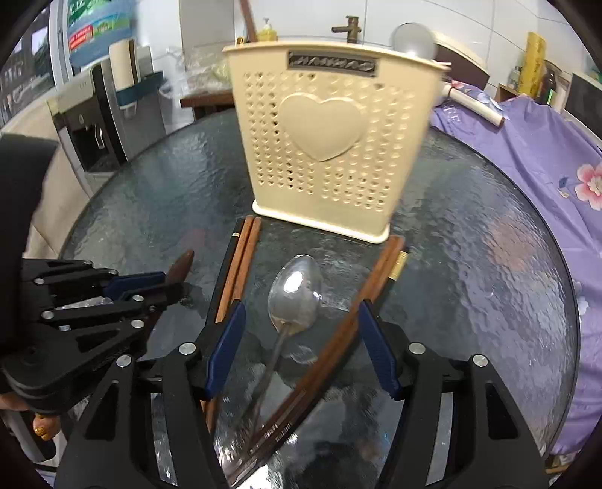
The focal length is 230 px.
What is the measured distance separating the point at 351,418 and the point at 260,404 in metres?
0.058

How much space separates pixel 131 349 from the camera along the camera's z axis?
0.253ft

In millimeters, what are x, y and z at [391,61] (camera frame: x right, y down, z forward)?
(49, -97, 88)

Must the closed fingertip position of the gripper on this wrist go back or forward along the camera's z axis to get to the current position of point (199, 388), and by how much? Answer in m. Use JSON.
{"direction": "back", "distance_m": 0.070}

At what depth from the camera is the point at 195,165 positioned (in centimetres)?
29.4

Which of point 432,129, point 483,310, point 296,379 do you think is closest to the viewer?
point 296,379

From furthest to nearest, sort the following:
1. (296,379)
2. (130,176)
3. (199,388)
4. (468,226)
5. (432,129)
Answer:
(432,129) → (130,176) → (468,226) → (296,379) → (199,388)

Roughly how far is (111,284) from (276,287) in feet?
0.388

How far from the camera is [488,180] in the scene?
30.0 cm

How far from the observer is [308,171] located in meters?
0.170

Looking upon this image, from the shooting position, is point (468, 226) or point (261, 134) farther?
point (468, 226)

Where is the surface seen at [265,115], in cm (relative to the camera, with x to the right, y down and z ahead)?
(-2.4, -8.7, 14.1)

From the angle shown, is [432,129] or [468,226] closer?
[468,226]

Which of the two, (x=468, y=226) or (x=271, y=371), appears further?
(x=468, y=226)

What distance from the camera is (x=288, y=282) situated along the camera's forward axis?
0.496 ft

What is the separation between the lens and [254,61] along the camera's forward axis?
0.110 metres

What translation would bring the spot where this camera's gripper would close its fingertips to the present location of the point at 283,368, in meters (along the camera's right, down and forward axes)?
(-0.012, 0.045, 0.006)

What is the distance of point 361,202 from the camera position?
0.575 ft

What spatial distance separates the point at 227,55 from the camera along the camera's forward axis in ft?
0.360

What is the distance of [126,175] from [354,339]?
40.1cm

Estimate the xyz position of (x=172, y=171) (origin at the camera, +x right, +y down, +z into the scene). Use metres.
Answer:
(-0.186, -0.103, 0.287)

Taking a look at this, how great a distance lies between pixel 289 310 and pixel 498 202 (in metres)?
0.350

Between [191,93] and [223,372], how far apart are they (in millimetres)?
836

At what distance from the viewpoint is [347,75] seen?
10.4 centimetres

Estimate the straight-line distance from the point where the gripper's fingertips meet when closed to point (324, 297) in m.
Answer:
0.043

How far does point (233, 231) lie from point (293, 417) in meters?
0.160

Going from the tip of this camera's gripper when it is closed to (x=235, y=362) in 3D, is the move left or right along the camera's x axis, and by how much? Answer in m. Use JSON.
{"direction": "left", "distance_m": 0.045}
